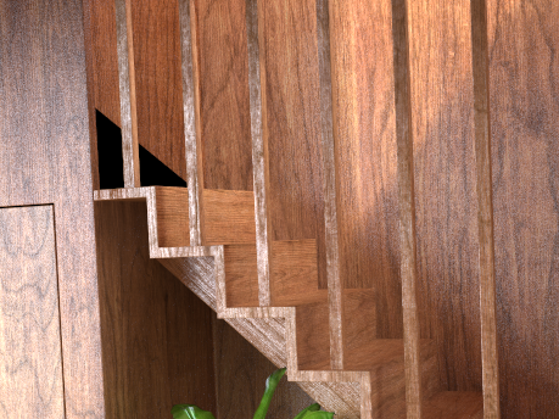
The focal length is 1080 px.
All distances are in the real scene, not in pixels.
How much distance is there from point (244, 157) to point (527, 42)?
3.38 feet

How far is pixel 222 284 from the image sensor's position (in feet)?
9.90

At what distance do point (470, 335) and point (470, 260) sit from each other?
0.82 feet

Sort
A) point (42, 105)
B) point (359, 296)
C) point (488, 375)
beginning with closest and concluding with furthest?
point (488, 375) < point (42, 105) < point (359, 296)

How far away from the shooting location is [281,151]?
12.6 feet

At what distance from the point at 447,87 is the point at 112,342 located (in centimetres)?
139

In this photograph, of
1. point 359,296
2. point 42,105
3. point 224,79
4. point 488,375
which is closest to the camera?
point 488,375

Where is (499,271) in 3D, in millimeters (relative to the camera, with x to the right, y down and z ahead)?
(717, 204, 3581)

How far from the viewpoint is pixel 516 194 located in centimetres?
357

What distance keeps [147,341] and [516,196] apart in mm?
1280

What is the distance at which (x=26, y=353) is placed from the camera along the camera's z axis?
10.6 ft

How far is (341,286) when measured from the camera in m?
2.95

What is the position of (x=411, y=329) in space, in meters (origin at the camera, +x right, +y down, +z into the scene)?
(0.35, 0.32, 2.87)

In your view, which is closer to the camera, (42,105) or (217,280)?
(217,280)

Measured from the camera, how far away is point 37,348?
127 inches

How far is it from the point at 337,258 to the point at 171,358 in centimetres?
91

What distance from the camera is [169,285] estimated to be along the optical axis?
361 cm

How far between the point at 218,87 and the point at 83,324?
1145 mm

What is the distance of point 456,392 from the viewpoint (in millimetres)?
3590

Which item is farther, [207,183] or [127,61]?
[207,183]

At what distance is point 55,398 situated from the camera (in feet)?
10.5

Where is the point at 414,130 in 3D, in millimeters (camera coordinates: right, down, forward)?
(448, -258, 3683)

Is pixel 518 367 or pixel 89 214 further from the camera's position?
pixel 518 367
